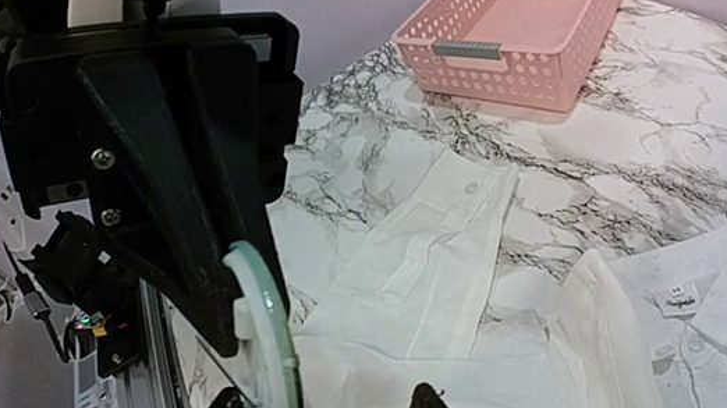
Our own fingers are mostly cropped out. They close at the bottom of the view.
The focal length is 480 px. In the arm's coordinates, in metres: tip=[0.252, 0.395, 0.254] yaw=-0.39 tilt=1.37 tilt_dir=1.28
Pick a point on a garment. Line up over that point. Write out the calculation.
Garment: at (699, 325)
Where the gripper would land: (325, 406)
Error right in the picture: about 0.168 m
Error up in the picture: about 0.072 m
Picture right, in the arm's axes = (cos(yaw), sin(yaw)) = (cos(-0.39), sin(-0.39)) = (0.925, -0.380)
Picture up, in the arm's axes = (-sin(yaw), cos(yaw)) = (0.380, 0.925)
Move = error right * picture right + error up * picture up = 0.168 * (0.925, -0.380) + 0.072 * (0.380, 0.925) = (0.183, 0.003) m
Goal = tip + move = (0.252, 0.395) + (0.183, 0.003) = (0.435, 0.398) m
Distance to move = sqrt(0.183^2 + 0.003^2) = 0.183 m
Already lined up (within 0.02 m)? 0.183 >= 0.02, so no
